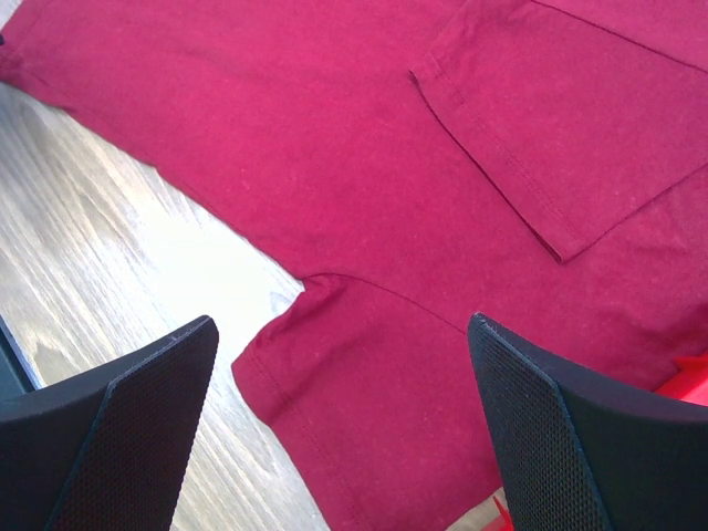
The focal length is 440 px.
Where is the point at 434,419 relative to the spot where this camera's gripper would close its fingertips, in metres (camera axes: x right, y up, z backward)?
(0.058, -0.082, -0.141)

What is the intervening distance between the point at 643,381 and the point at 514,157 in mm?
172

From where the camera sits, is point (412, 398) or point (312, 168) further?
point (312, 168)

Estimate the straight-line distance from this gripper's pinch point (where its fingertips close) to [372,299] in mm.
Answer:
162

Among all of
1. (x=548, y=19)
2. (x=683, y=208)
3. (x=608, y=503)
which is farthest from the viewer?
(x=548, y=19)

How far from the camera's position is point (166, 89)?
0.365 meters

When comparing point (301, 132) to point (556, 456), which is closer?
point (556, 456)

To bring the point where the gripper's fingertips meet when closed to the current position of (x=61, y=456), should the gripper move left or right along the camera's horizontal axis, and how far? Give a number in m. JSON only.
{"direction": "left", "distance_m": 0.044}

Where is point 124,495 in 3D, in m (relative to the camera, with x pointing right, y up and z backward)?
(-0.049, -0.048, -0.091)

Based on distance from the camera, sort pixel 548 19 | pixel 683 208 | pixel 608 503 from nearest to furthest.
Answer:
pixel 608 503 < pixel 683 208 < pixel 548 19

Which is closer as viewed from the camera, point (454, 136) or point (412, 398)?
point (412, 398)

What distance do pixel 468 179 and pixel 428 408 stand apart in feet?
0.539

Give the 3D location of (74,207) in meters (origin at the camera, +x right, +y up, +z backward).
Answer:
(-0.236, 0.050, -0.359)

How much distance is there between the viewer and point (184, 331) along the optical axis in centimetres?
12.9

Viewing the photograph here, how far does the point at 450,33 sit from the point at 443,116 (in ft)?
0.224

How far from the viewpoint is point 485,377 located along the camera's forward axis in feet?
0.430

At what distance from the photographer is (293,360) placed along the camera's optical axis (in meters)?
0.306

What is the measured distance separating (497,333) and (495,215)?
0.203 m

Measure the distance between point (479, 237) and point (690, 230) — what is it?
0.139m

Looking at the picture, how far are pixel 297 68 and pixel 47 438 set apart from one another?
0.341 meters

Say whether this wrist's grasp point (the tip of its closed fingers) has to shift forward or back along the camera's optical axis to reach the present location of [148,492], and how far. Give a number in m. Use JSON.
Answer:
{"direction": "back", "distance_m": 0.048}

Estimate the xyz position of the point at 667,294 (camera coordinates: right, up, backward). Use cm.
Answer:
(20.4, -1.8, -28.2)

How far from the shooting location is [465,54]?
330 mm

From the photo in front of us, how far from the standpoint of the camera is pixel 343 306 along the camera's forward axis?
1.023 ft

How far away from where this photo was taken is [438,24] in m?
0.342

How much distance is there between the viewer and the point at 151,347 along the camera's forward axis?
11.4 centimetres

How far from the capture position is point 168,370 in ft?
0.368
